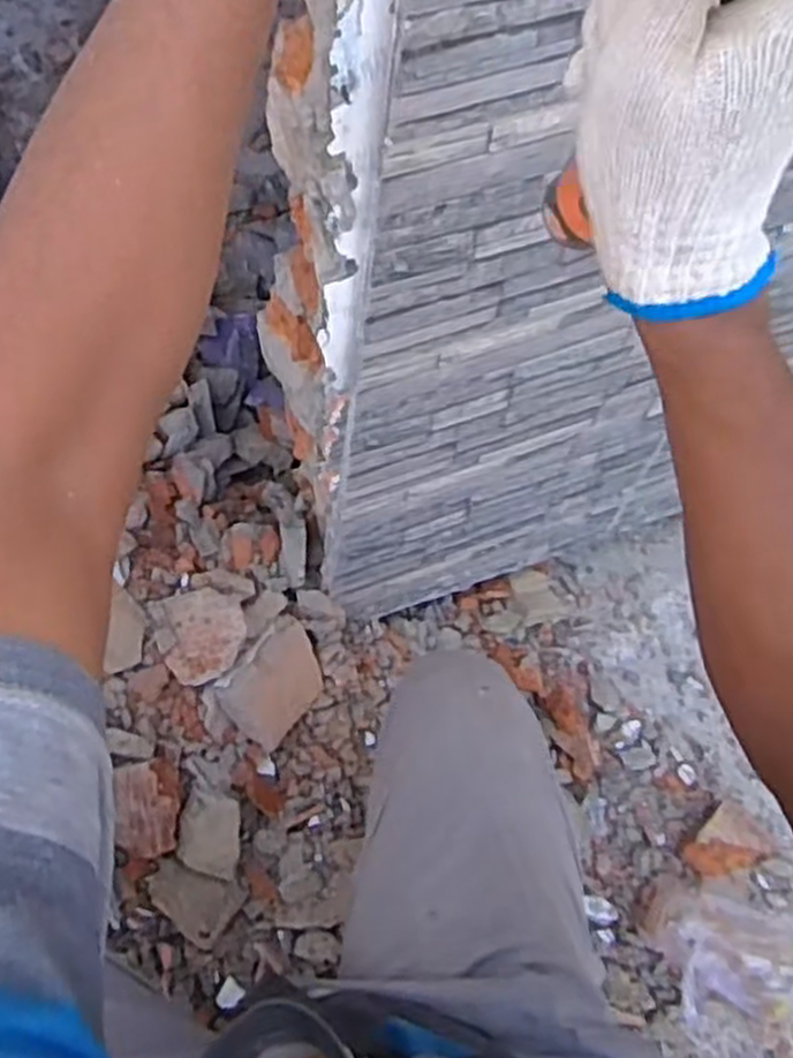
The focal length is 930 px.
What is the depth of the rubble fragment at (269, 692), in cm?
98.2
